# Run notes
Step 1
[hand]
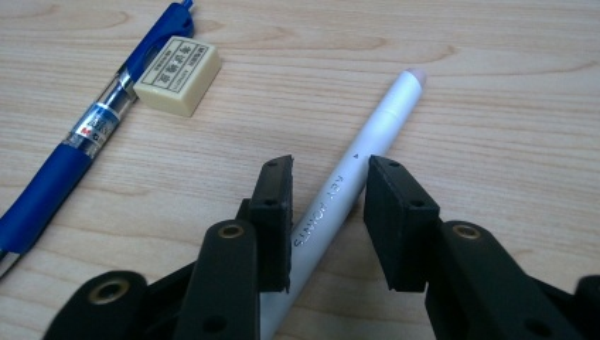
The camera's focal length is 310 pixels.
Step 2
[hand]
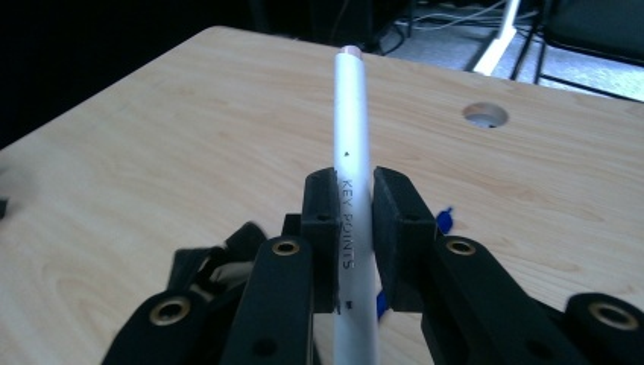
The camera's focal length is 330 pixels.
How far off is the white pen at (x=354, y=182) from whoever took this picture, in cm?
Close to 10.7 centimeters.
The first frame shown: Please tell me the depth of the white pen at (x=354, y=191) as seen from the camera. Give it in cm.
About 10.7 centimeters from the camera.
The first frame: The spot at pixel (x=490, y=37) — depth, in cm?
It's roughly 15.2 centimeters from the lens.
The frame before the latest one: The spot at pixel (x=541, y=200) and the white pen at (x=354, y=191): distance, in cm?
Somewhere around 7.0 centimeters.
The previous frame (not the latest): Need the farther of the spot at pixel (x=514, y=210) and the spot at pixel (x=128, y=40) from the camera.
Probably the spot at pixel (x=128, y=40).
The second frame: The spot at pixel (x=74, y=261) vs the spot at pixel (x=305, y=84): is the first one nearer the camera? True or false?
true
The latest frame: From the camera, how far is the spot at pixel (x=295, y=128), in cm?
It's 40.9 centimeters away.
